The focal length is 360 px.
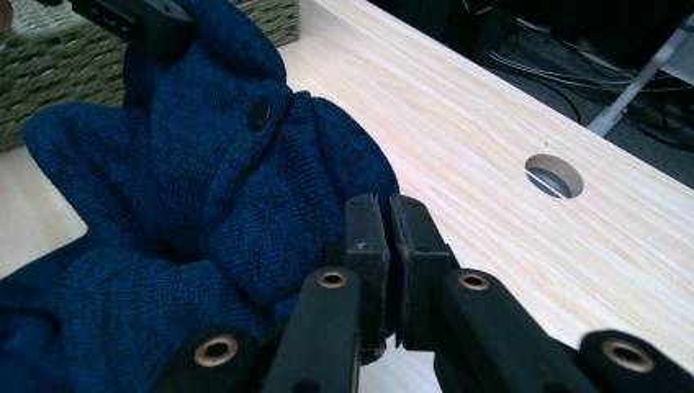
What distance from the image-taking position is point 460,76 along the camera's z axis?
0.379 m

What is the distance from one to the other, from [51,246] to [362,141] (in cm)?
23.7

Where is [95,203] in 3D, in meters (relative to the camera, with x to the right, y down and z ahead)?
(-0.102, 0.003, 0.144)

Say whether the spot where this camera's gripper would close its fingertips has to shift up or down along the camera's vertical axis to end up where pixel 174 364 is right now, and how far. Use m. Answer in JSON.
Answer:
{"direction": "down", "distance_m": 0.016}

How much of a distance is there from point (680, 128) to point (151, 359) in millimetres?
1954

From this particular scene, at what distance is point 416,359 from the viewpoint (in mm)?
209

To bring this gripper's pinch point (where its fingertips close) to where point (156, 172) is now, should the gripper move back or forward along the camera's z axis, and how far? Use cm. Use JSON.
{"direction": "forward", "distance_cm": 2.4}

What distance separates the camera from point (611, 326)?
23.0cm

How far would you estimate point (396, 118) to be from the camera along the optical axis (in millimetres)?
331

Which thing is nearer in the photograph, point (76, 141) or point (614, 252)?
point (76, 141)

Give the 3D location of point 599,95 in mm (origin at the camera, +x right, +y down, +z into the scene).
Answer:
(1093, -437, 1513)

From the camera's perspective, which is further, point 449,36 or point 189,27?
point 449,36

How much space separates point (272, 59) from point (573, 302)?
24.2 cm

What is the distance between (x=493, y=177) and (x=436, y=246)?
9.71 inches

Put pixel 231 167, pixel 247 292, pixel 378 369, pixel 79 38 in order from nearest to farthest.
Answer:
1. pixel 247 292
2. pixel 231 167
3. pixel 378 369
4. pixel 79 38

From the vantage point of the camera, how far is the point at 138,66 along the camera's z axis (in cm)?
15.5

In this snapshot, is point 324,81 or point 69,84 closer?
point 69,84

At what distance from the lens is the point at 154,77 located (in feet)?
0.497

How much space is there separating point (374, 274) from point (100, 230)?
0.128m

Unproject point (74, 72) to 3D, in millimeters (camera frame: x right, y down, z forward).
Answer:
(-206, -95, 268)

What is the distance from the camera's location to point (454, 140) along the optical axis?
321mm

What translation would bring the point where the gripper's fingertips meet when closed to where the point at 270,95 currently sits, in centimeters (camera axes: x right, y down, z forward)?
(-3.7, -4.7, 2.1)

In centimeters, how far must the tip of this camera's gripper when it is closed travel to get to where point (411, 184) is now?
18.1

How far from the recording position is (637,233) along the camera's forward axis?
275mm

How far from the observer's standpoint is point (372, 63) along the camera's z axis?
380 mm

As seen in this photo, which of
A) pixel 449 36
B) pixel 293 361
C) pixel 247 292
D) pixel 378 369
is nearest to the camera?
pixel 293 361

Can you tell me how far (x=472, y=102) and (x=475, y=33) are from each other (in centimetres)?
120.9
